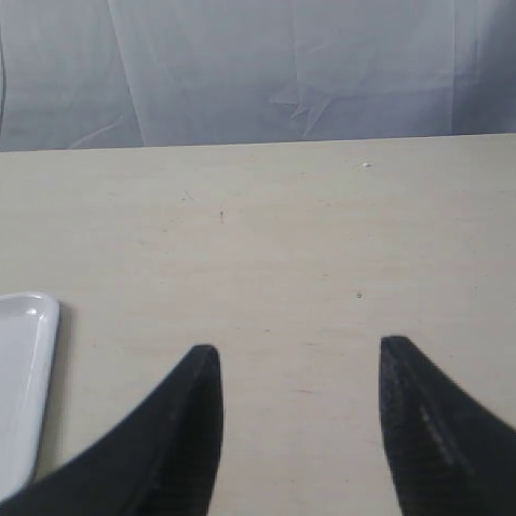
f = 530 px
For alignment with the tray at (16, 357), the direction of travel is left.
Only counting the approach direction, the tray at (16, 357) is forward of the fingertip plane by 22.3 centimeters.
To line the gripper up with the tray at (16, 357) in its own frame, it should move 19.4 centimeters to the left and 13.7 centimeters down.
